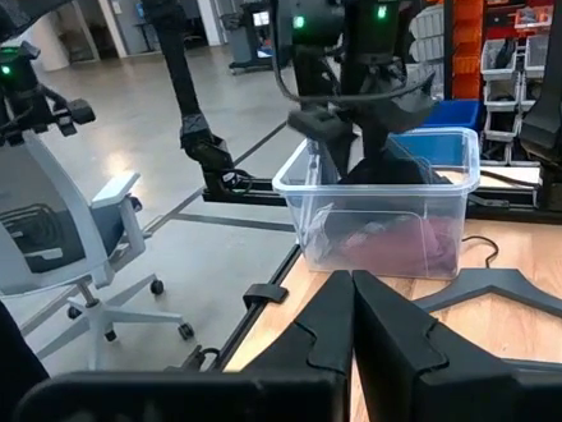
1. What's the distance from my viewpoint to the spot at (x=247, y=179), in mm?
Around 900 mm.
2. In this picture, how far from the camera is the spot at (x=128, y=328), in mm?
Around 2123 mm.
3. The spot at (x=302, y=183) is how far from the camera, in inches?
Around 24.7 in.
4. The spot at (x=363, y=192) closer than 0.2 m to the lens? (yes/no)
No.
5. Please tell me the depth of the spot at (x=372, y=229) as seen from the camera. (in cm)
Around 53.5 cm.
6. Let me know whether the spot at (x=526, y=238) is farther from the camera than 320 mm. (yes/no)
Yes.
